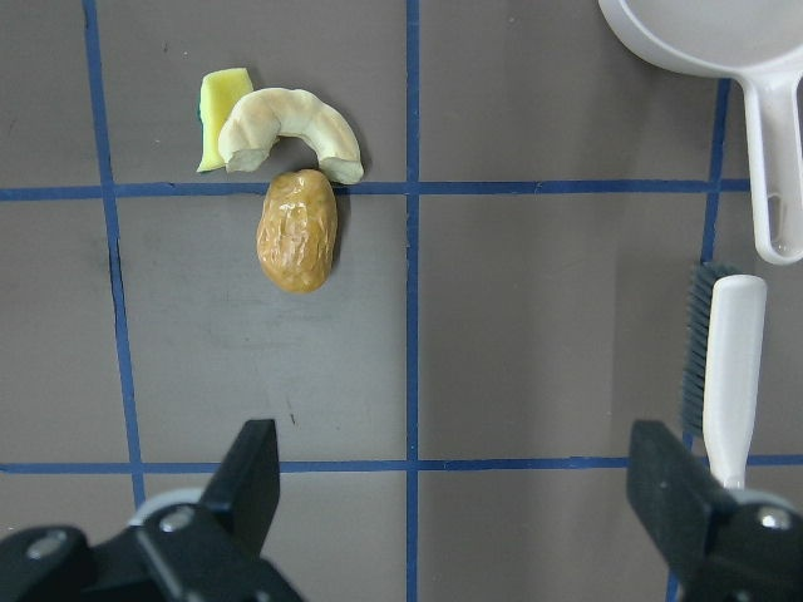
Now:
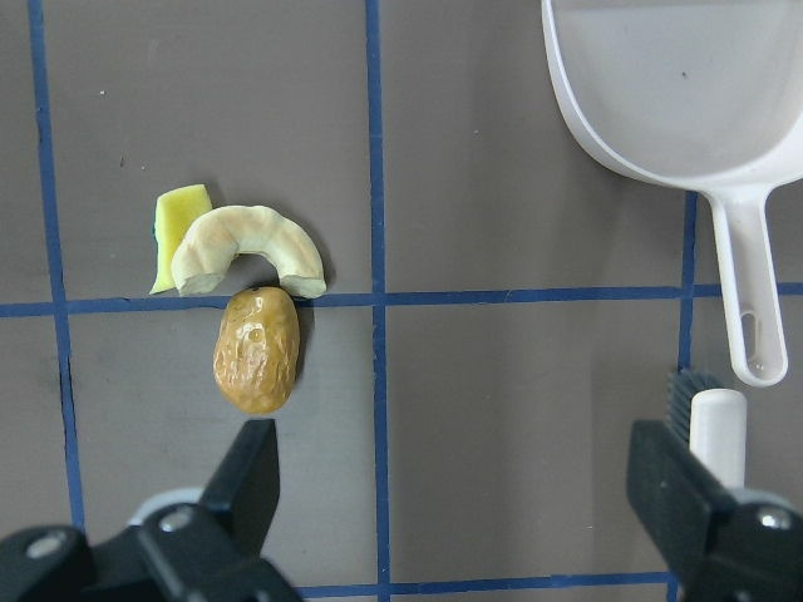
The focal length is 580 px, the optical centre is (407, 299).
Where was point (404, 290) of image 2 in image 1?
[437, 179]
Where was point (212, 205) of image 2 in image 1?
[254, 88]
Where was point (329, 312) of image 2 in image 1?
[365, 200]
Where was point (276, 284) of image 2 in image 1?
[316, 167]
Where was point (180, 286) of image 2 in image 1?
[227, 160]
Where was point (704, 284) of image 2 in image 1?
[731, 178]
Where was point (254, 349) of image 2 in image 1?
[296, 226]
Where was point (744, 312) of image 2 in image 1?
[771, 195]
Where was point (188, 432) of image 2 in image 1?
[231, 312]
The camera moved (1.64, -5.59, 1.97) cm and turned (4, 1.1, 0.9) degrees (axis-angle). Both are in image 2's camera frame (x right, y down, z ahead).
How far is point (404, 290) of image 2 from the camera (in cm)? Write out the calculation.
Match in image 1: (437, 179)
Lens distortion: small
With the camera's turn undone = (437, 179) rotated by (-4, -1.1, -0.9) degrees = (424, 220)
Shift in y = 220 - 290 = -70 px
Pixels from centre = 220 - 299 = -79 px
Depth = (focal length * move down - pixels from centre * move ahead) / shift = (580 * (-5.59) - (-79) * 1.97) / (-70) = (-3242.2 - (-155.63)) / (-70) = -3086.57 / (-70) = 44.1 cm
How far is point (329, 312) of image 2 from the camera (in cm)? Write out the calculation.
Match in image 1: (365, 200)
Lens distortion: small
With the camera's turn undone = (365, 200) rotated by (-4, -1.1, -0.9) degrees = (353, 242)
Shift in y = 242 - 312 = -70 px
Pixels from centre = 242 - 299 = -57 px
Depth = (focal length * move down - pixels from centre * move ahead) / shift = (580 * (-5.59) - (-57) * 1.97) / (-70) = (-3242.2 - (-112.29)) / (-70) = -3129.91 / (-70) = 44.7 cm
